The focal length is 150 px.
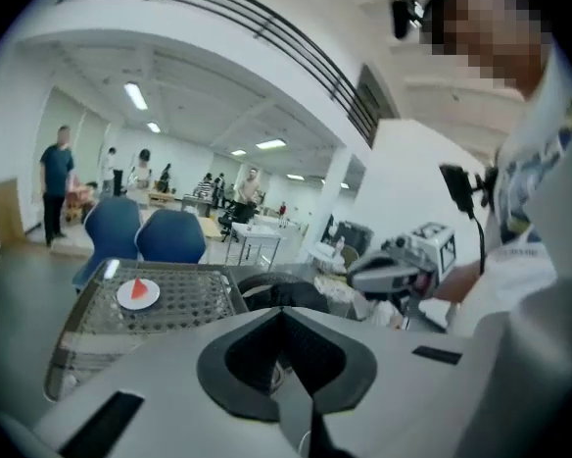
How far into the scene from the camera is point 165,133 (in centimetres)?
405.6

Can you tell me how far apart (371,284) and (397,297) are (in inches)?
2.53

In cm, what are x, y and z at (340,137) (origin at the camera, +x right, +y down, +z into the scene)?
(92.0, -153.1, 221.5)

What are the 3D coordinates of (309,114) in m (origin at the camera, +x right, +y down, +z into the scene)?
(0.349, -1.607, 1.784)

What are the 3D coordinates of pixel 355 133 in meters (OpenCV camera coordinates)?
(1.296, -1.775, 2.387)

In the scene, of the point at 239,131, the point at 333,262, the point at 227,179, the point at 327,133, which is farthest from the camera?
the point at 227,179

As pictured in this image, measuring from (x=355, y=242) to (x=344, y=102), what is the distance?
8.484 ft

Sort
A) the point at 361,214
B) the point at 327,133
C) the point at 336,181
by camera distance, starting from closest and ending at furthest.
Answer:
1. the point at 327,133
2. the point at 336,181
3. the point at 361,214

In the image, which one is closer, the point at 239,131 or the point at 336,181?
the point at 336,181

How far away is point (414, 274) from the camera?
17.5 cm

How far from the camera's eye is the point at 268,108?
2.240 meters

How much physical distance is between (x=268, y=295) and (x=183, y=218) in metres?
0.728

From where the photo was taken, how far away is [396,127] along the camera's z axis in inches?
97.79

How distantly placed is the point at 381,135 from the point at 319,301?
12.384 feet

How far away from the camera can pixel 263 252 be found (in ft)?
9.488

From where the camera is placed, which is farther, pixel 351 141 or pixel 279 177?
pixel 279 177

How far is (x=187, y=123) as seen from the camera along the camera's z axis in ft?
11.002

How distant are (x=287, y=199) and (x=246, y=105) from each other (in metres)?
4.829

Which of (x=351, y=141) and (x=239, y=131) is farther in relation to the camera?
(x=239, y=131)

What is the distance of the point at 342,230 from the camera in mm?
2487

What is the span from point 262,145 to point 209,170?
3.283 metres

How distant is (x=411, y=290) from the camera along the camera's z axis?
0.607ft

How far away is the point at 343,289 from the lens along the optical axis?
1253 millimetres
